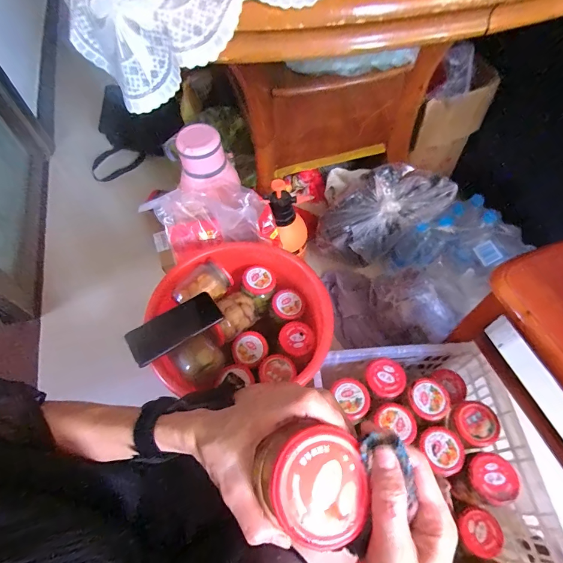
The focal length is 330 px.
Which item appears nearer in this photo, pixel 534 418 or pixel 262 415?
pixel 262 415

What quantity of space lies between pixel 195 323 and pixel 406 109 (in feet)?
2.458

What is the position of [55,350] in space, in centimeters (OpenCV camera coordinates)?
(-68.0, 20.8, 100.6)

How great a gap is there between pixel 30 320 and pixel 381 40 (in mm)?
1077

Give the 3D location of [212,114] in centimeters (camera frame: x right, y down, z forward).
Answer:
(-25.3, -61.2, 122.4)

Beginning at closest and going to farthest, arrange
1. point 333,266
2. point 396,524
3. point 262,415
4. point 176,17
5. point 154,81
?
point 396,524, point 262,415, point 176,17, point 154,81, point 333,266

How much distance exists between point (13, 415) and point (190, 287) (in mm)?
403

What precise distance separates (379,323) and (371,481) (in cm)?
67.5

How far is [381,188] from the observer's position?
0.822 metres

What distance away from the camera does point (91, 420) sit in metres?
0.327

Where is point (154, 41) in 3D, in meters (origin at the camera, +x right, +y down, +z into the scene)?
(-0.130, -0.246, 0.343)

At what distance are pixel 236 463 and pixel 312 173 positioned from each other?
2.848ft

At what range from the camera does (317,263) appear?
1097 millimetres

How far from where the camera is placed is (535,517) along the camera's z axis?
529mm

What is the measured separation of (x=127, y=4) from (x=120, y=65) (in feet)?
0.179

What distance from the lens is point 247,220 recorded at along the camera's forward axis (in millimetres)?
735

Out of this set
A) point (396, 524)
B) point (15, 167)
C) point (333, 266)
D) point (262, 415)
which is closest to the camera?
point (396, 524)

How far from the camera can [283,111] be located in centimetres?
79.2

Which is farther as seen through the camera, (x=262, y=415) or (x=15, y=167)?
(x=15, y=167)

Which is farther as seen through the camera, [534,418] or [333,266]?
[333,266]

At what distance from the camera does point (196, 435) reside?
0.925 ft

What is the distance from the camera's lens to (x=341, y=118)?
2.806 feet

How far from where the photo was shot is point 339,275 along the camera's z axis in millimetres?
1024
